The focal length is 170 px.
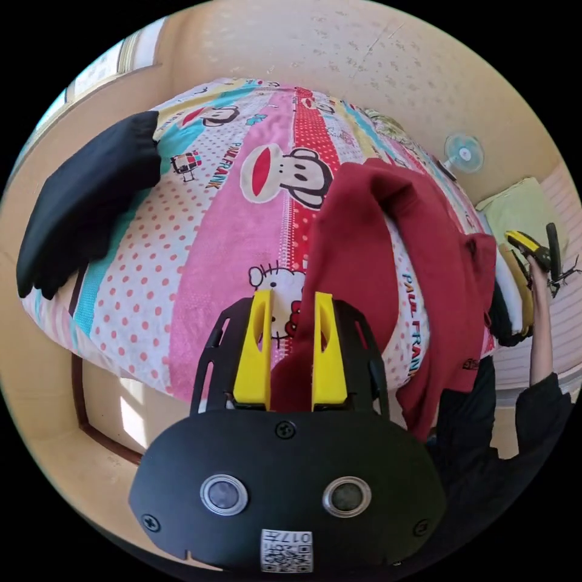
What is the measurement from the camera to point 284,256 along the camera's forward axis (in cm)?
19.7

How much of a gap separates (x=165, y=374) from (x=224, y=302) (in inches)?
3.74

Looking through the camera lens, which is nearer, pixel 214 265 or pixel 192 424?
pixel 192 424

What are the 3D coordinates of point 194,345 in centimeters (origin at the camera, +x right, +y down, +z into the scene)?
(-9.5, 4.6, 14.4)

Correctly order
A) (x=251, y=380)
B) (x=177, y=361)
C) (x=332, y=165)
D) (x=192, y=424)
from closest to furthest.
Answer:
(x=192, y=424), (x=251, y=380), (x=177, y=361), (x=332, y=165)

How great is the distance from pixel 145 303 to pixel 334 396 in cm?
18.8

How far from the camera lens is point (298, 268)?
0.196m

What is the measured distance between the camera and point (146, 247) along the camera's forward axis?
0.506ft

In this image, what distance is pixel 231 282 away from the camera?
6.73 inches

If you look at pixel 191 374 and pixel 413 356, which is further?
pixel 413 356

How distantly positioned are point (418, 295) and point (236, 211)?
30.5cm

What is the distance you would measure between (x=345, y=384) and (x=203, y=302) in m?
0.148

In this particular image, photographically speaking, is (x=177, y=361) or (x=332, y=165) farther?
(x=332, y=165)

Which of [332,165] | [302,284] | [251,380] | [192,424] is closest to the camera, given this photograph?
[192,424]

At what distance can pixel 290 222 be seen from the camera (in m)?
0.220

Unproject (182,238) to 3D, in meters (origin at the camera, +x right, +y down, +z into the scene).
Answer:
(-0.133, -0.069, 0.173)

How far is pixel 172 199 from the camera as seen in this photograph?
18.6 cm

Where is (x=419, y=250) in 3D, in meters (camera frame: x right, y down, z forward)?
(0.216, -0.079, 0.240)

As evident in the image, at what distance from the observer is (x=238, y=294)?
168 mm

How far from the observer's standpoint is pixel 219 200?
0.682 ft

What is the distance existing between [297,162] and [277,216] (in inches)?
6.53

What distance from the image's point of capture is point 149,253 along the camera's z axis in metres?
0.154

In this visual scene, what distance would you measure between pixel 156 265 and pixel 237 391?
17.4 cm
